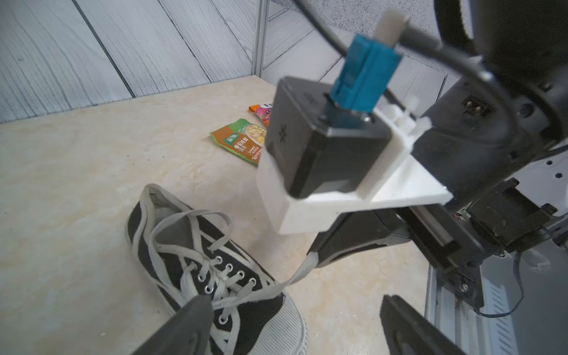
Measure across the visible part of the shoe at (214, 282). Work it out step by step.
True span ~ 20.0 cm
Edge pixels: (128, 242), (306, 326)
Apparent span = sqrt((306 - 128)**2 + (326 - 242)**2) = 197 px
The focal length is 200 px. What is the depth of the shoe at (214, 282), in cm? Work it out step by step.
Depth = focal length * true span / apparent span = 200 * 20.0 / 197 = 20.3 cm
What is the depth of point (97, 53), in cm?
40.1
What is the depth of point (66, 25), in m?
0.36
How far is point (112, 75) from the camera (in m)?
0.43
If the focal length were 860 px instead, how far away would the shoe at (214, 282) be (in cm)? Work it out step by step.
Depth = focal length * true span / apparent span = 860 * 20.0 / 197 = 87.3 cm
